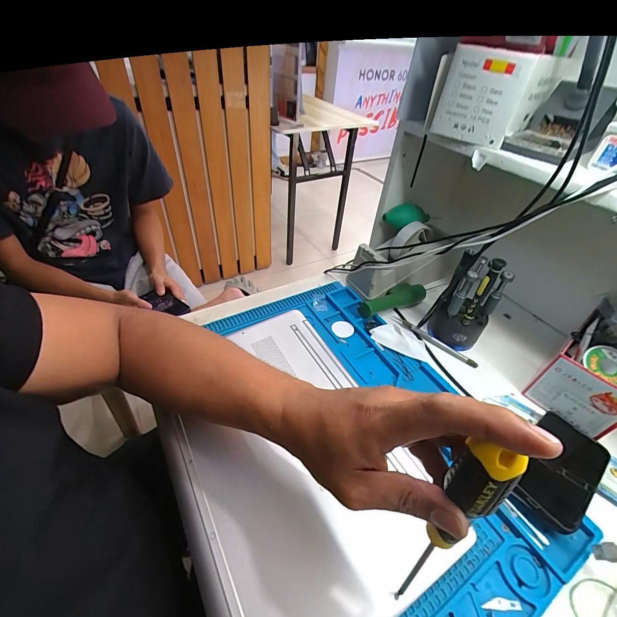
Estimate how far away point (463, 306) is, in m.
0.443
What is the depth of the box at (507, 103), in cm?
40.4
